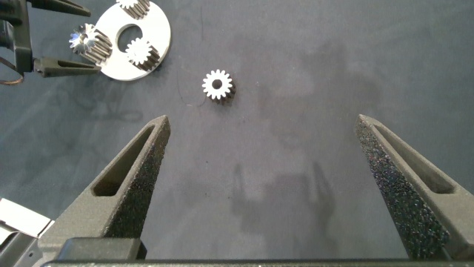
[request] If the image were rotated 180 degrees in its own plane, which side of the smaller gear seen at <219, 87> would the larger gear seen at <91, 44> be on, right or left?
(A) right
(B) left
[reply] (A) right
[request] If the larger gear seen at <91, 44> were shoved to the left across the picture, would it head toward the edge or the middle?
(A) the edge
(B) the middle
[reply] (A) the edge
